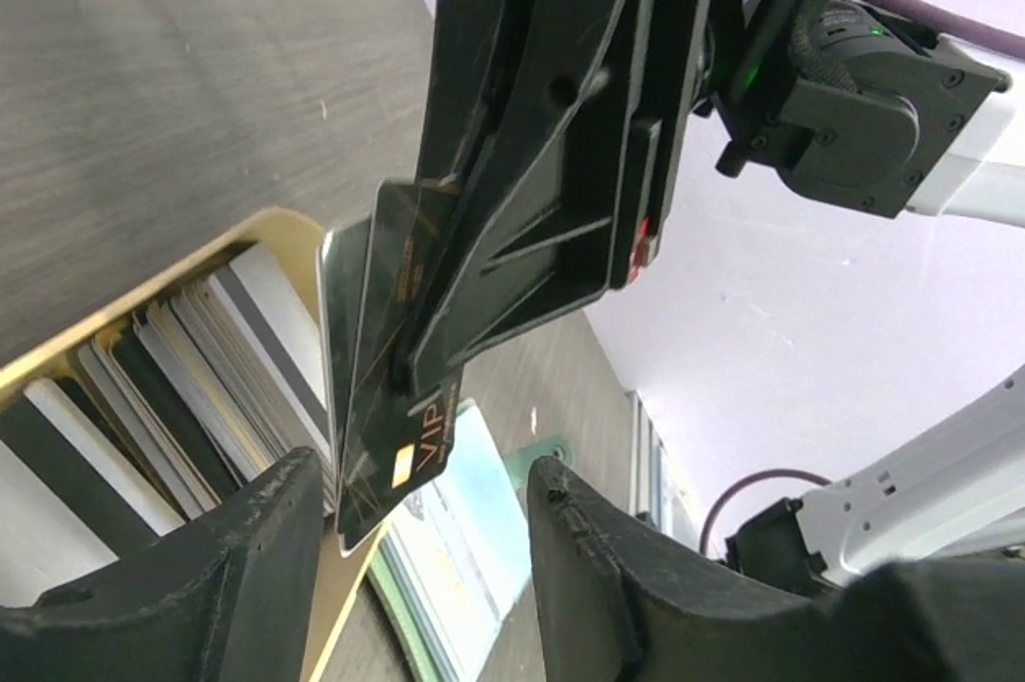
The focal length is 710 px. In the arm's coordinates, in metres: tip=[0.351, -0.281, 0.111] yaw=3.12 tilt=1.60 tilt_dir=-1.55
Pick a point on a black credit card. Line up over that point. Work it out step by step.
Black credit card: at (397, 435)
Where the gripper would land: (137, 592)
Offset right in the picture ≈ 0.010 m
Offset up in the picture ≈ 0.022 m
Picture right, in the arm's axes = (cos(yaw), sin(yaw)) = (cos(3.12), sin(3.12)) = (-1.000, 0.022)
Picture up, in the arm's axes = (-sin(yaw), cos(yaw)) = (-0.022, -1.000)
Move = offset right × picture right + offset up × picture up = 0.010 × (-1.000, 0.022) + 0.022 × (-0.022, -1.000) = (-0.010, -0.022) m
New position = tip + move = (0.351, -0.281) + (-0.010, -0.022) = (0.341, -0.303) m
Length of the move = √((-0.010)² + (-0.022)²) = 0.024 m
Lined up before the move (within 0.02 m)? 0.024 ≥ 0.02, so no
